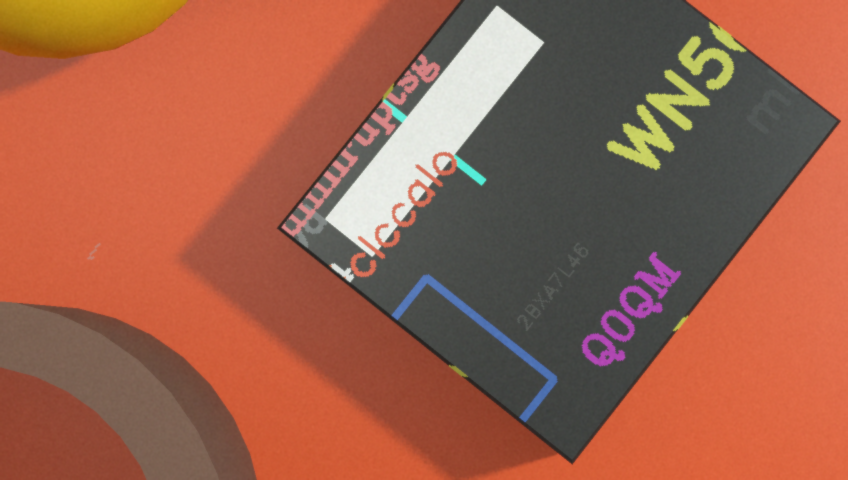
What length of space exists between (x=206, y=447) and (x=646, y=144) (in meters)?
0.107

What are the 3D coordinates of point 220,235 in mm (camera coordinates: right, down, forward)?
(-46, -1, 309)

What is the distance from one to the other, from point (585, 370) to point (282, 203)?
0.260 feet

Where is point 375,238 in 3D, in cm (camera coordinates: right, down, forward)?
(-1.0, 0.0, 28.2)

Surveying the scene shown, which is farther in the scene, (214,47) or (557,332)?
(214,47)

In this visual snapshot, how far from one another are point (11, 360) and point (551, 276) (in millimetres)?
107

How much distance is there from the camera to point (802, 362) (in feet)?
1.007

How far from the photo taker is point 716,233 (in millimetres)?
282

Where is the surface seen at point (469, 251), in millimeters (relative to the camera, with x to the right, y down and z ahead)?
(9, 2, 281)

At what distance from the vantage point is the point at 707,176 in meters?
0.283

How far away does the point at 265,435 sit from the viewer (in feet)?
1.003

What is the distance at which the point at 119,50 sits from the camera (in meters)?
0.312

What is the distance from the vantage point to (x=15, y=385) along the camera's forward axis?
307 mm

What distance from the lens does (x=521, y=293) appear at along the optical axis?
28.1 cm

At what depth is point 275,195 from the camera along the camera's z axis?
0.310m

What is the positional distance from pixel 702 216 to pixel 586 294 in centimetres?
2.9

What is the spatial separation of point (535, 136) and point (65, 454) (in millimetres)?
126

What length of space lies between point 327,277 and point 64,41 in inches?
3.06

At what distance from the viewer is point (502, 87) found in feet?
0.931

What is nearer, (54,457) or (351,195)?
(351,195)
